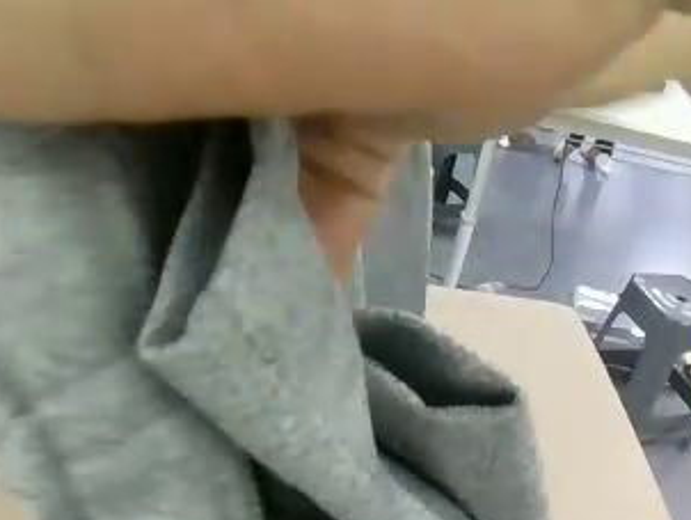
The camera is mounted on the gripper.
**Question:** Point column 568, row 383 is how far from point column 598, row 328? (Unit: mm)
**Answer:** 1579 millimeters

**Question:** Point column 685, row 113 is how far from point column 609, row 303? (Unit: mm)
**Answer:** 673 millimeters

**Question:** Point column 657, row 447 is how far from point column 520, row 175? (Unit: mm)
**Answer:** 1854 millimeters

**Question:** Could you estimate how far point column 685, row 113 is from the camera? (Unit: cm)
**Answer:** 197.4 centimeters

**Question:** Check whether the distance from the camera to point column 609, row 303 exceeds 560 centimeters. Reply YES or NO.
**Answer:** NO

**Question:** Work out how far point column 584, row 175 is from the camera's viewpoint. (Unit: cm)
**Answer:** 398.6 centimeters

